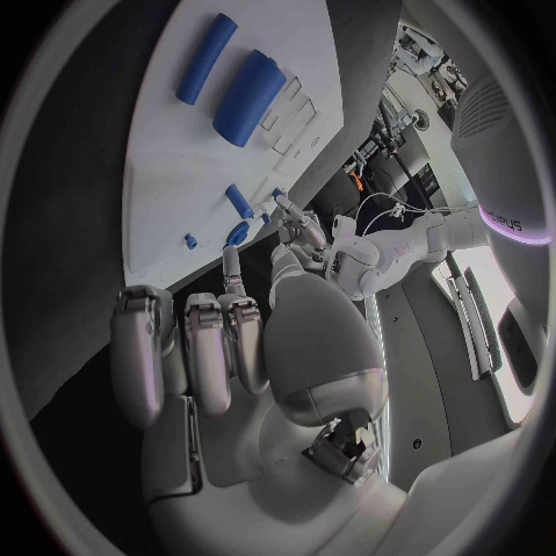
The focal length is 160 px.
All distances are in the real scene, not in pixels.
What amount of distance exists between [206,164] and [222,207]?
69 millimetres

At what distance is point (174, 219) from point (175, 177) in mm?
41

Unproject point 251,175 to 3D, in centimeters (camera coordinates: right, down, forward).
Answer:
(-3.8, -12.0, 20.9)

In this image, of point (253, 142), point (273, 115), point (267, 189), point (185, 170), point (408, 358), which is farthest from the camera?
point (408, 358)

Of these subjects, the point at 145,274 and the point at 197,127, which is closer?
the point at 197,127

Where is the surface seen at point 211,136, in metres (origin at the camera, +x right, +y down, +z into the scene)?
(-0.059, -0.104, 0.112)

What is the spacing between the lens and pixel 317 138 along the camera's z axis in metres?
0.25

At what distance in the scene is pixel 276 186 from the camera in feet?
1.02

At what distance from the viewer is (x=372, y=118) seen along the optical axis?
39.7cm

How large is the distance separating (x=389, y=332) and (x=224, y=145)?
107.75 inches

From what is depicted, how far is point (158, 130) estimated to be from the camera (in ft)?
0.23

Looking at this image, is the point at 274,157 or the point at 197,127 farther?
the point at 274,157

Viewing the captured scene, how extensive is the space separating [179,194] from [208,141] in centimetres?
4.8

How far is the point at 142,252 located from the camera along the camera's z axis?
0.12m

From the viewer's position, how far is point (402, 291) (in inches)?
84.48

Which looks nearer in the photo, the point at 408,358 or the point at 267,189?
the point at 267,189

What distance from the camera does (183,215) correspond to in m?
0.14

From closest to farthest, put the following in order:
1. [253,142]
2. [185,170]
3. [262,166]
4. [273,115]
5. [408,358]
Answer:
[185,170] → [273,115] → [253,142] → [262,166] → [408,358]

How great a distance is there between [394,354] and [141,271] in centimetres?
264.9

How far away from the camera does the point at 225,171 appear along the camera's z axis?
0.495 ft

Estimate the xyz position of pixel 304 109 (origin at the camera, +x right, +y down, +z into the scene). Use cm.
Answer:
(3.3, -15.9, 14.2)

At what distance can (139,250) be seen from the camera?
0.12 metres

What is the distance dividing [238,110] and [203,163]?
0.06 metres
